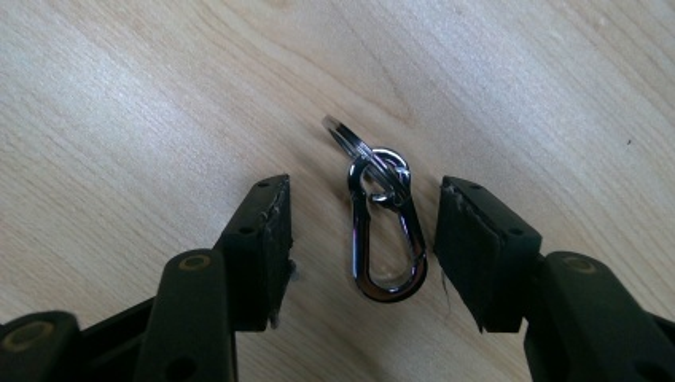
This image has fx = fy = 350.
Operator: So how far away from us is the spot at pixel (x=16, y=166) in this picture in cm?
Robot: around 10.4 cm
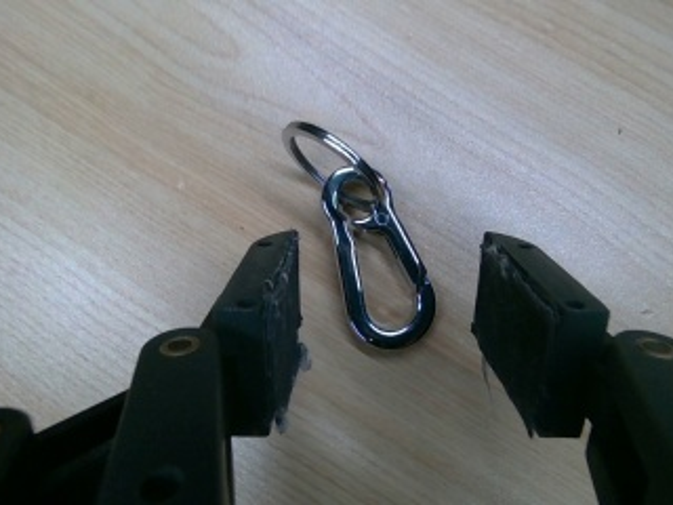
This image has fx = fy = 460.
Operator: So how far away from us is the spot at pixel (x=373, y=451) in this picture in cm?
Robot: around 11.7 cm
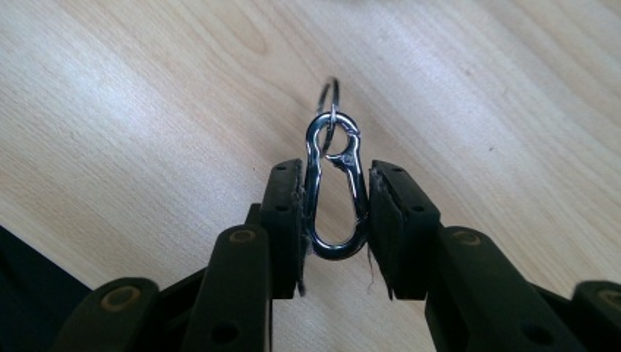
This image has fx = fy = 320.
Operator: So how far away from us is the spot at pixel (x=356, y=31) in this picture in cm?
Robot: around 13.7 cm
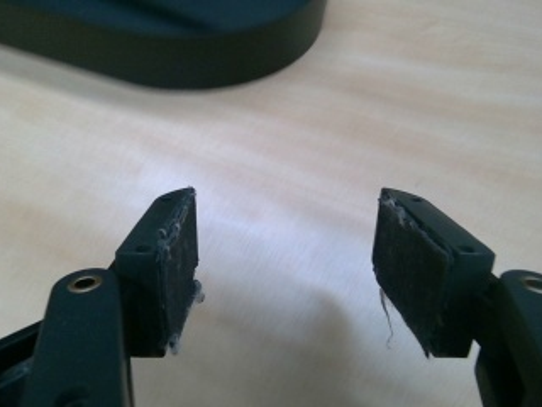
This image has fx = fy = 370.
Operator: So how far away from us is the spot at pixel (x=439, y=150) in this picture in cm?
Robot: around 16.2 cm
